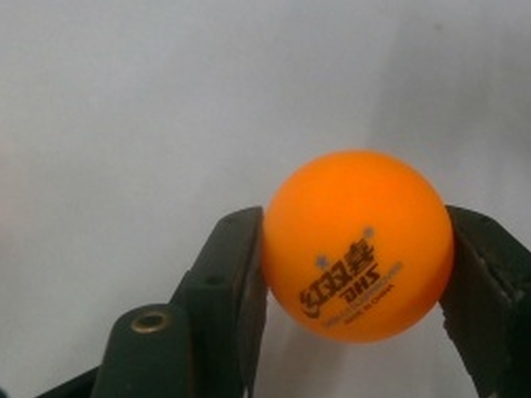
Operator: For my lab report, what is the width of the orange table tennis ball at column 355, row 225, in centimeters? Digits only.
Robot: 3.2
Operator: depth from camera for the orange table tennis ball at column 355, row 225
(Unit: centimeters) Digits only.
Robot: 6.9
